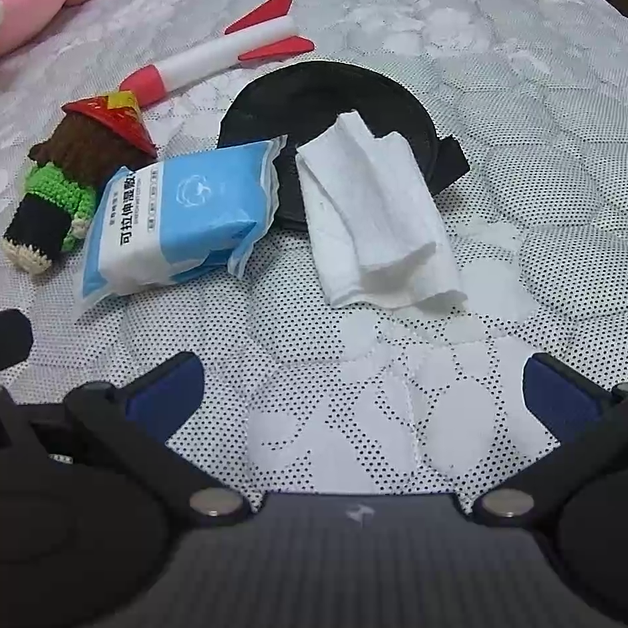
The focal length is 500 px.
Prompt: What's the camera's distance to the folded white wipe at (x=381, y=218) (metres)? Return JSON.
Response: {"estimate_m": 0.234}

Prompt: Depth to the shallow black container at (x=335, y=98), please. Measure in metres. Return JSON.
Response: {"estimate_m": 0.274}

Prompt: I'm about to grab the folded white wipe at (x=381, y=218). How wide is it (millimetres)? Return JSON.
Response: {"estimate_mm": 65}

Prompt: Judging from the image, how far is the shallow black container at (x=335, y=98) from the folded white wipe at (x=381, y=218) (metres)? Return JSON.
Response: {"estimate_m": 0.085}

